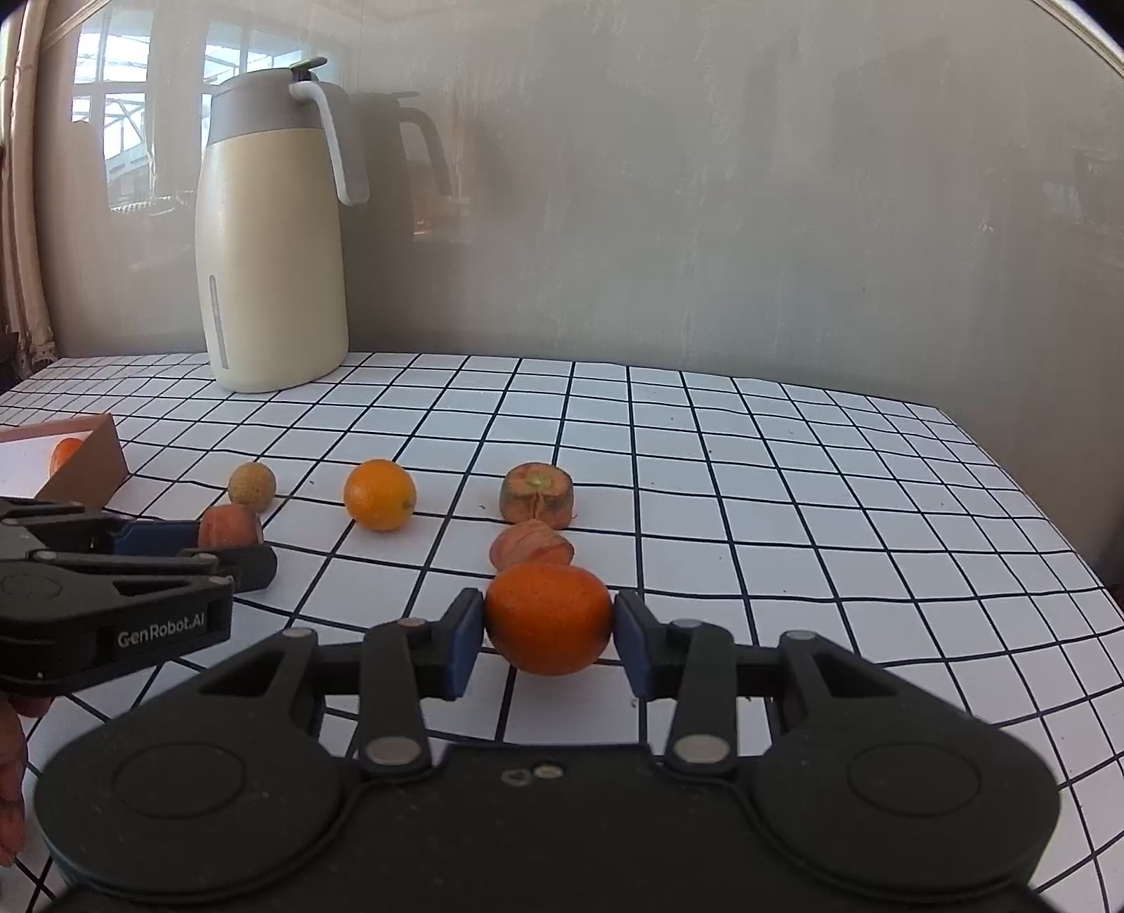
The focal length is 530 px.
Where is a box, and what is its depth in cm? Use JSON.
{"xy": [99, 477], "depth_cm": 23.5}
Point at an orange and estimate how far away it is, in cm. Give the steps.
Location: (380, 496)
Edges: (364, 527), (395, 464)
Size in the image = √((395 − 364)² + (527 − 464)²) = 70 px
Real size ≈ 3.3 cm
Depth = focal length × real size ÷ size in the image = 530 × 3.3 ÷ 70 = 25.0 cm
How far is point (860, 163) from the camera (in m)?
0.352
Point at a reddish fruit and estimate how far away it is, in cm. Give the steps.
Location: (528, 540)
Edges: (491, 547), (567, 540)
Size in the image = √((567 − 491)² + (547 − 540)²) = 76 px
Real size ≈ 3.2 cm
Depth = focal length × real size ÷ size in the image = 530 × 3.2 ÷ 76 = 22.3 cm
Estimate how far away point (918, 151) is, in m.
0.330
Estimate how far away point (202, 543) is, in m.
0.184
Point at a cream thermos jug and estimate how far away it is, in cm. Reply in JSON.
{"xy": [282, 153], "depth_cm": 30.2}
